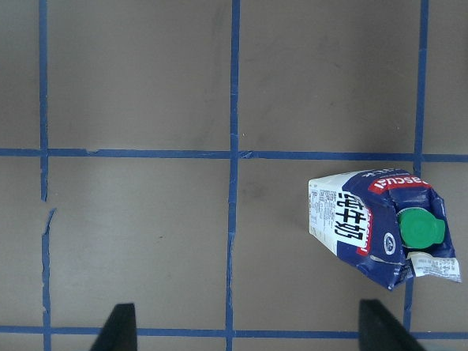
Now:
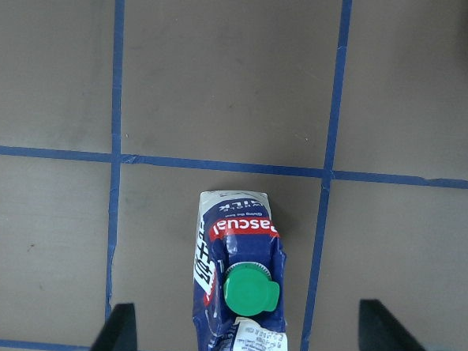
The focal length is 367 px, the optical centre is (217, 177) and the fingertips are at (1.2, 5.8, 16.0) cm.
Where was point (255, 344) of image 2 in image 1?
[432, 269]
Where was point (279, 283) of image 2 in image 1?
[444, 220]
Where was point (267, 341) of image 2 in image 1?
[441, 266]
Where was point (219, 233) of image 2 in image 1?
[383, 187]
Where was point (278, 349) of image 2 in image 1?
[453, 271]
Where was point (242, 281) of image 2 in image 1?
[414, 220]
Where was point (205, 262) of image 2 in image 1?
[353, 223]
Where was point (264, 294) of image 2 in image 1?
[434, 229]
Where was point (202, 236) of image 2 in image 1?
[344, 204]
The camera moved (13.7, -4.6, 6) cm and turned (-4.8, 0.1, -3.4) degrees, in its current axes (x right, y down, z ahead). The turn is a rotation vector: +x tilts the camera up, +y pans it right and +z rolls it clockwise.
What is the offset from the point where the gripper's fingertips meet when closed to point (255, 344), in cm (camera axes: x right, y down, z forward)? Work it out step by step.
Match in image 1: (432, 269)
Lens distortion: small
Without the rotation = (432, 269) rotated by (4.8, -0.1, 3.4) degrees = (422, 249)
Shift in x = 422 - 255 = 167 px
Pixels from centre = 422 - 217 = 205 px
Depth = (focal length * move right - pixels from centre * move ahead) / shift = (367 * 13.7 - 205 * 6) / 167 = (5027.9 - 1230) / 167 = 3797.9 / 167 = 22.7 cm
Right of the camera = (x - centre x) * depth / focal length = (255 - 217) * 22.7 / 367 = 2.4 cm
Down from the camera = (y - centre y) * depth / focal length = (344 - 177) * 22.7 / 367 = 10.3 cm
From the fingertips = (right, down, depth) - fingertips = (2.4, 10.3, 22.7) - (1.2, 5.8, 16.0) = (1.2, 4.5, 6.7) cm
Between the fingers? no
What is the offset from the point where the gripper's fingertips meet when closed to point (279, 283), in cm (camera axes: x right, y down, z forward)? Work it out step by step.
Match in image 1: (444, 220)
Lens distortion: small
Without the rotation = (444, 220) rotated by (4.8, -0.1, 3.4) degrees = (439, 202)
Shift in x = 439 - 279 = 160 px
Pixels from centre = 439 - 217 = 222 px
Depth = (focal length * move right - pixels from centre * move ahead) / shift = (367 * 13.7 - 222 * 6) / 160 = (5027.9 - 1332) / 160 = 3695.9 / 160 = 23.1 cm
Right of the camera = (x - centre x) * depth / focal length = (279 - 217) * 23.1 / 367 = 3.9 cm
Down from the camera = (y - centre y) * depth / focal length = (283 - 177) * 23.1 / 367 = 6.7 cm
From the fingertips = (right, down, depth) - fingertips = (3.9, 6.7, 23.1) - (1.2, 5.8, 16.0) = (2.7, 0.9, 7.1) cm
Between the fingers? no
